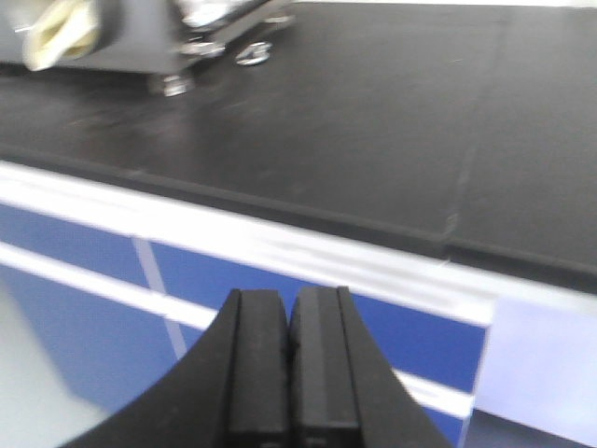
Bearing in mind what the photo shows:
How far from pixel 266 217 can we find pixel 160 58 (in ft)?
0.986

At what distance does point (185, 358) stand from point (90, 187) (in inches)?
19.17

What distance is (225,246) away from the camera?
498mm

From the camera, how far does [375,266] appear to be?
40.5 centimetres

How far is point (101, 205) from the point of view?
0.564 m

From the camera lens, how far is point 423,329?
435 mm

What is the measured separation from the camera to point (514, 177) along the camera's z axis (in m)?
0.402

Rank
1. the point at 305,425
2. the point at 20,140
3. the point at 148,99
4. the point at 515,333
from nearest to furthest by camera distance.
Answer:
the point at 305,425 < the point at 20,140 < the point at 148,99 < the point at 515,333

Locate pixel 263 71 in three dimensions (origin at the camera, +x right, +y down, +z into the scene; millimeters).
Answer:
(-35, -187, 656)

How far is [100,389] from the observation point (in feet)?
3.093

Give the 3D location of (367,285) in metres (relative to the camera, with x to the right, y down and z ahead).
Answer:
(0.074, 0.076, 0.426)

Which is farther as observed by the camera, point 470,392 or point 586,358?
point 586,358

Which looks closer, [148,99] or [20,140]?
[20,140]

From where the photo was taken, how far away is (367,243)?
1.271 feet

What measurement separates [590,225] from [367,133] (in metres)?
0.221

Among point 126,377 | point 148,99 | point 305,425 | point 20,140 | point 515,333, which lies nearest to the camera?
point 305,425

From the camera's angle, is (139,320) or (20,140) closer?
(20,140)

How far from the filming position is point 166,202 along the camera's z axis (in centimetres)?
48.3

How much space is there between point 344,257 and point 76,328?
23.60 inches

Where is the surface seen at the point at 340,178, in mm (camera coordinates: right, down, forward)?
(48, -22, 426)

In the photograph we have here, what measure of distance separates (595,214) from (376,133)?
21.1 cm

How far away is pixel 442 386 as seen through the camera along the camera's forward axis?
18.72 inches

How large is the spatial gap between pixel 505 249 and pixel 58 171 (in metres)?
0.472
